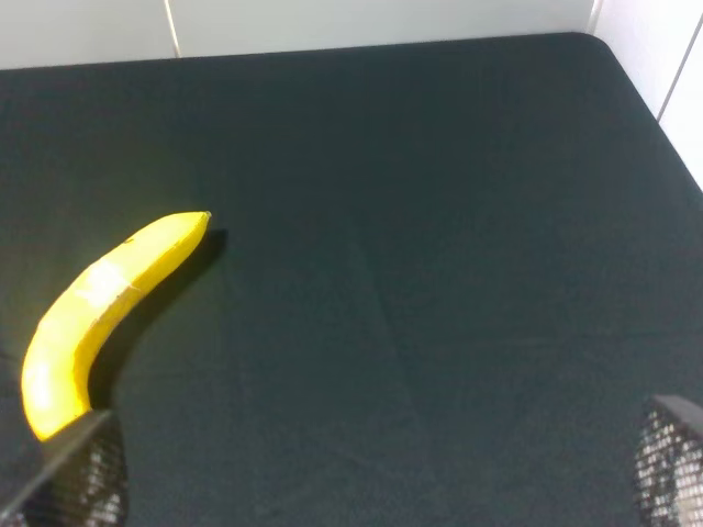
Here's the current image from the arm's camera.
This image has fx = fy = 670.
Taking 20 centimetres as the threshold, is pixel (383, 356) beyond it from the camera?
Yes.
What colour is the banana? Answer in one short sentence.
The banana is yellow.
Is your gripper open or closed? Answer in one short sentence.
The gripper is open.
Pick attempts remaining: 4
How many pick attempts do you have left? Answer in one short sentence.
I have 4 pick attempts left.
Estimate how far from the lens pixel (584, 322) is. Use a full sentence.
In camera coordinates, pixel (584, 322) has a depth of 44.7 centimetres.
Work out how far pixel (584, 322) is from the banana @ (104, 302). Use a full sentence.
The straight-line distance between pixel (584, 322) and the banana @ (104, 302) is 30.9 centimetres.
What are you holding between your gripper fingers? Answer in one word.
Nothing
